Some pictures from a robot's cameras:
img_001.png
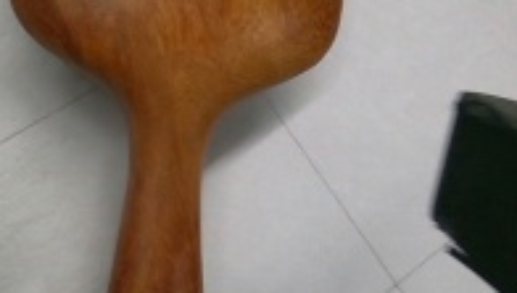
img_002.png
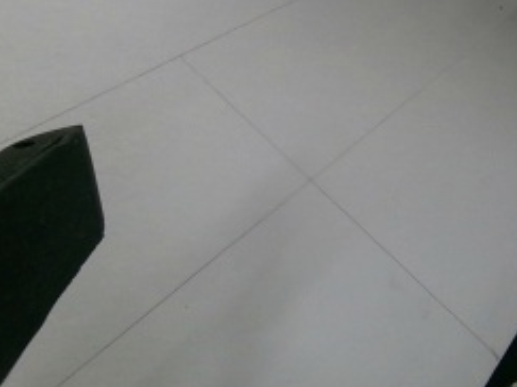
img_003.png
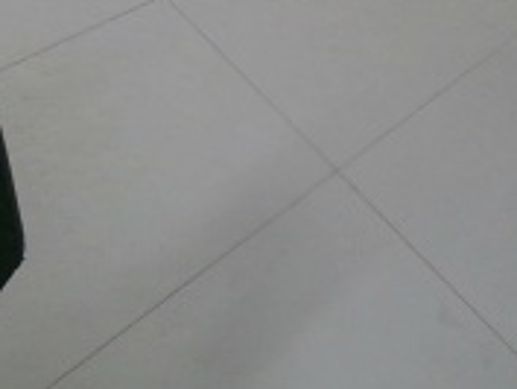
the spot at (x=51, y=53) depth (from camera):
212 millimeters.
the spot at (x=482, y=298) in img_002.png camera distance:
193 millimeters.
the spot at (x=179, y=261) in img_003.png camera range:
185 millimeters.
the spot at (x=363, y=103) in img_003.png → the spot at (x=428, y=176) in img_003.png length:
35 millimeters.
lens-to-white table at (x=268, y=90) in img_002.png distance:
233 millimeters.
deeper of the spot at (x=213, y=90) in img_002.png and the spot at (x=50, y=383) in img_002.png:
The spot at (x=213, y=90) in img_002.png.
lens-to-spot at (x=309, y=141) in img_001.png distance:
173 millimeters.
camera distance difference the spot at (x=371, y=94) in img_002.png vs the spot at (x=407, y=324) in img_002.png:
61 millimeters.
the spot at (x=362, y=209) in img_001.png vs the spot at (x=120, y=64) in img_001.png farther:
The spot at (x=362, y=209) in img_001.png.
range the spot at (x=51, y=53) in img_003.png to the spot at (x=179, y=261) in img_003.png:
85 millimeters.
